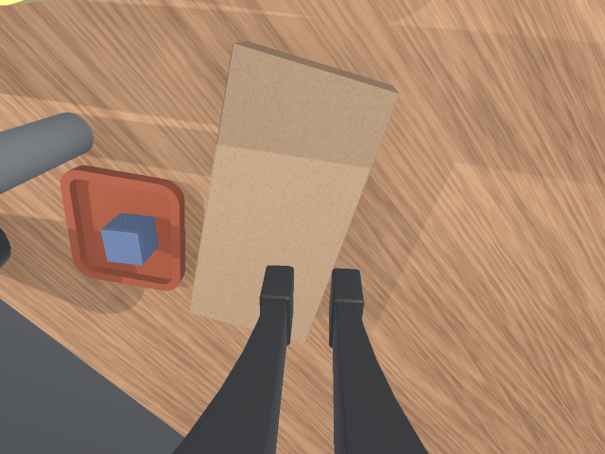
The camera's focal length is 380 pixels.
1. From the viewpoint of this shot, is the cylinder near [41, 148] under 50 cm away? Answer yes or no.
yes
2. Answer this for the image: the box near [285, 180] closer to the camera than the tray near [111, 199]? Answer yes or no.
yes
3. The block near [129, 238] — depth, in cm? Digits only.
26.5
4. Report the point-to-point distance between the box near [285, 180] and the cylinder near [41, 148]. [cm] Digits only.
14.2
5. Determine whether the surface at [402, 353] is positioned at a distance of less than 20 cm from the camera. Answer yes or no.
no
6. Tell me how far it is between the surface at [221, 205] and the tray near [111, 199]. [cm] Digits only.
10.1
